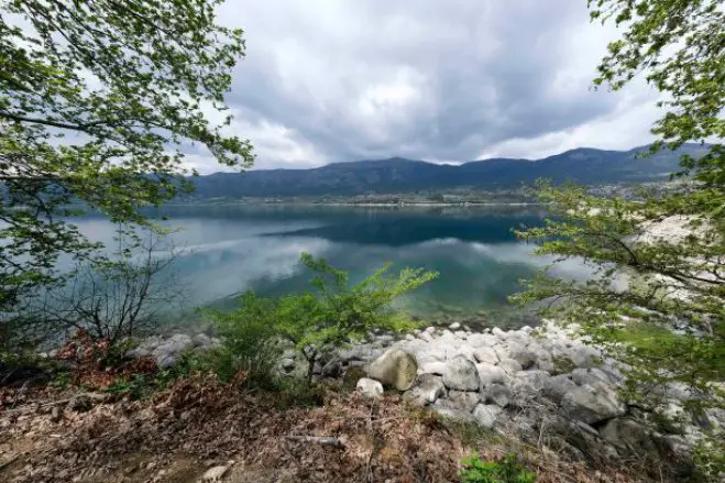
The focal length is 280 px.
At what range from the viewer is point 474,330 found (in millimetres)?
19531

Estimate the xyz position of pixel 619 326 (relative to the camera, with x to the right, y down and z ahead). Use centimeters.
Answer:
(590, 194, 645)

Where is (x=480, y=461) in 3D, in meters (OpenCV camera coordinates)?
(1.64, 3.07, 3.93)

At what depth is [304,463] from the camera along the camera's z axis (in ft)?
14.2

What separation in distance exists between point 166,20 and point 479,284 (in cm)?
3014

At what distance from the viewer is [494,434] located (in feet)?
20.6

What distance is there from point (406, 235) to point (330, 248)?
78.0ft

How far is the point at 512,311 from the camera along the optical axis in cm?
2225

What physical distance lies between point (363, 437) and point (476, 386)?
22.8 feet

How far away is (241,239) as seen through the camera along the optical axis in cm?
6256

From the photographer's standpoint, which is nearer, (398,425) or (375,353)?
(398,425)

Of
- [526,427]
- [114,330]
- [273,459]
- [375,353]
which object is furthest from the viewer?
[375,353]

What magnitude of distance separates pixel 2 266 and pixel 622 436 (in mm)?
15809

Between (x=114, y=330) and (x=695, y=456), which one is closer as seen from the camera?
(x=695, y=456)

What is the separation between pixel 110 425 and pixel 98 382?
2516 millimetres

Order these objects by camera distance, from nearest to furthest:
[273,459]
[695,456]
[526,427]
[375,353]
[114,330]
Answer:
[273,459]
[695,456]
[526,427]
[114,330]
[375,353]

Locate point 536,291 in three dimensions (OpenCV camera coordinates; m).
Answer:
(4.61, 1.31, 7.46)

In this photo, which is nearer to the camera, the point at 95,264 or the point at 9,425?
the point at 9,425

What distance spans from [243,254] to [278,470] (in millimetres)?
45116

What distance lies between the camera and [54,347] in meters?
9.34

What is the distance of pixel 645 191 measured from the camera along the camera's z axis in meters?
5.52

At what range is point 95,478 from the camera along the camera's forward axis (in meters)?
4.08

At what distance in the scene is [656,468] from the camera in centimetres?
648
